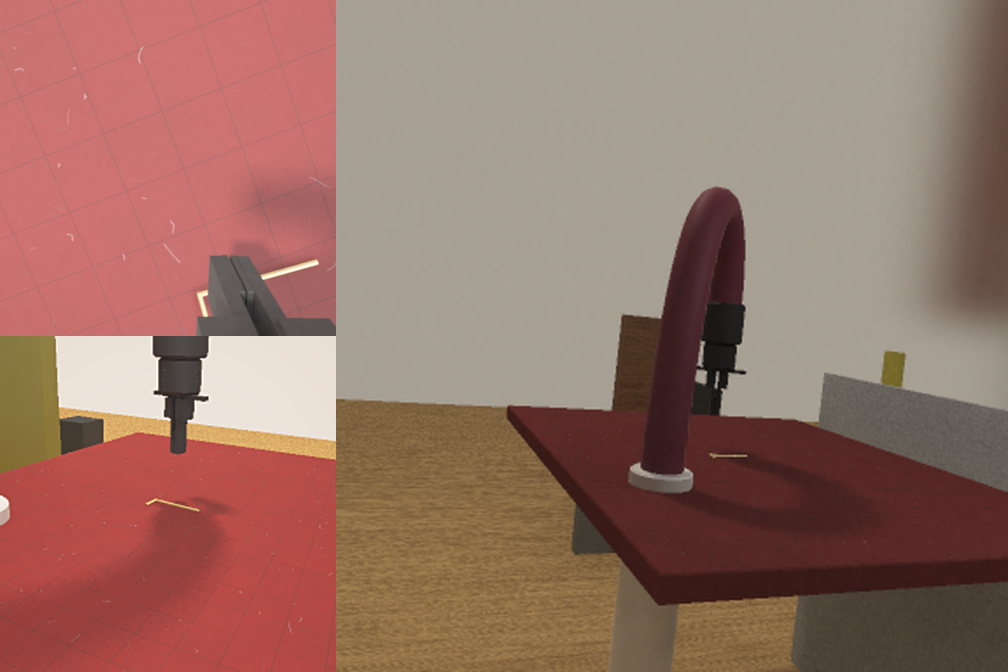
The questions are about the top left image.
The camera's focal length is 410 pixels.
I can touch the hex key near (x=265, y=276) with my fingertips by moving 3.5 centimetres to the right, 3.0 centimetres down and 6.3 centimetres forward.
